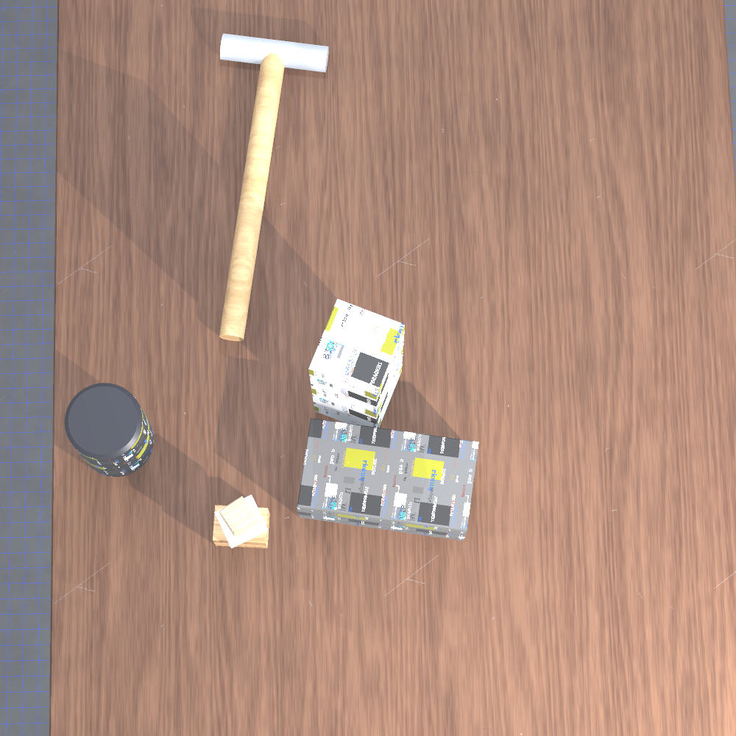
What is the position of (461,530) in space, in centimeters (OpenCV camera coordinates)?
(8.9, 15.5, 191.3)

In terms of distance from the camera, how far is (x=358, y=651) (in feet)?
6.42

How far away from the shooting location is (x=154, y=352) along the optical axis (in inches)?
79.67

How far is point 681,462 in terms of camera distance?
1998mm

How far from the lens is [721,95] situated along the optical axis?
2082 millimetres

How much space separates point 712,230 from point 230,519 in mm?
583

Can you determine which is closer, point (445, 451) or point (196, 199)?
point (445, 451)

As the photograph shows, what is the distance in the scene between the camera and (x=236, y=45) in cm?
206.7

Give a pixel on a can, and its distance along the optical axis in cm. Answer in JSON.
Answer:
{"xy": [109, 430], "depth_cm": 189.5}

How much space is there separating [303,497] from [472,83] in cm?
48.2

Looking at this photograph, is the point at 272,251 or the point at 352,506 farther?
the point at 272,251

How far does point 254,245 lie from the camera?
202.6 cm

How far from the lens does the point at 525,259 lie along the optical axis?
204.4 cm

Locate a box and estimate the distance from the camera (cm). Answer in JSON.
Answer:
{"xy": [387, 479], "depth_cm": 192.3}

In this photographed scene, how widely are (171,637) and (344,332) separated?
0.37 m

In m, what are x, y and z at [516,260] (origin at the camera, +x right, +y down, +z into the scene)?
(0.151, -0.109, 2.044)

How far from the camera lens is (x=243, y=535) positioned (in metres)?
1.91

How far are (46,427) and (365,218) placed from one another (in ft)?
3.19
